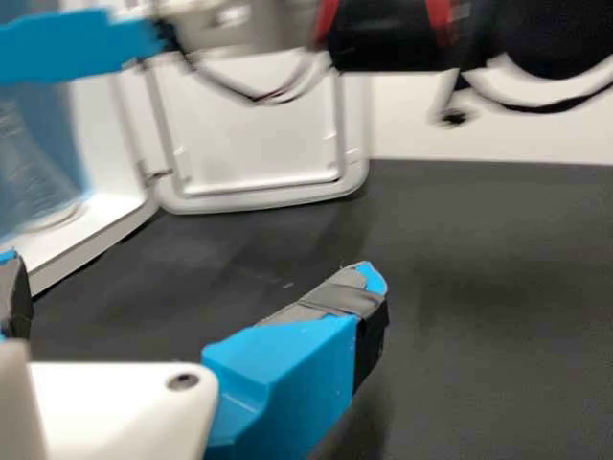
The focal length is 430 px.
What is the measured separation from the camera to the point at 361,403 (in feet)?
0.91

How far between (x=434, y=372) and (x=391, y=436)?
0.06m

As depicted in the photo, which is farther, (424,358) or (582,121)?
(582,121)

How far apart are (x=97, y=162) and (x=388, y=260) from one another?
14.72 inches

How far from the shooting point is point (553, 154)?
593 mm

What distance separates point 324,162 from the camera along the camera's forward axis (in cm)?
52.2

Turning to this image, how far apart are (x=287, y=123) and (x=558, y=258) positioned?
1.021ft

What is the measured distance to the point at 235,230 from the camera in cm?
50.9

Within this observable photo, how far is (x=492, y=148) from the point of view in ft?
2.02

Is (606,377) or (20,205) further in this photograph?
(20,205)

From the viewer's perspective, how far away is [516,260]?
1.305 ft

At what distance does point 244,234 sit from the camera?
49.7 cm

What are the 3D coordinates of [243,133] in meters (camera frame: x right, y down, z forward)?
(-0.072, -0.116, 0.507)

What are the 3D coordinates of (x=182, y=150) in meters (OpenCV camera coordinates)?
(-0.146, -0.097, 0.514)

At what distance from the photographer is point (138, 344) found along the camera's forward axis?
348 millimetres

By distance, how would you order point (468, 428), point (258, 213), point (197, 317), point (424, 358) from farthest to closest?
point (258, 213) → point (197, 317) → point (424, 358) → point (468, 428)

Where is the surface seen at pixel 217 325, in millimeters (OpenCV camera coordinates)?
(-72, 78, 358)

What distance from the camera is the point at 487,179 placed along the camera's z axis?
56.2 cm

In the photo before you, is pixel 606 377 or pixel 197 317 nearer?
pixel 606 377

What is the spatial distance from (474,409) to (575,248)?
225 mm

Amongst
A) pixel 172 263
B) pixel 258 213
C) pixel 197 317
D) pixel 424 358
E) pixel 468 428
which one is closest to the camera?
pixel 468 428

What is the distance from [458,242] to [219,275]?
242 millimetres
